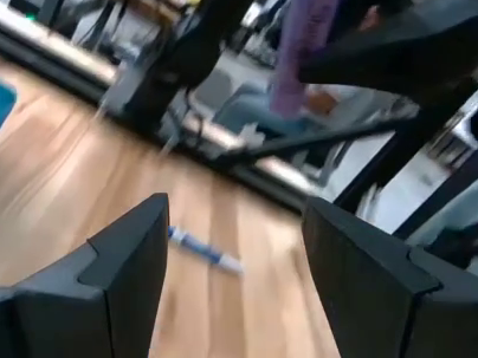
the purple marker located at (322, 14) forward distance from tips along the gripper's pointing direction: 54mm
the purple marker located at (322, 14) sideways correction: right: 32mm
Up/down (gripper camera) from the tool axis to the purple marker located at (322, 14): up
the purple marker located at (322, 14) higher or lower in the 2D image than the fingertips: higher
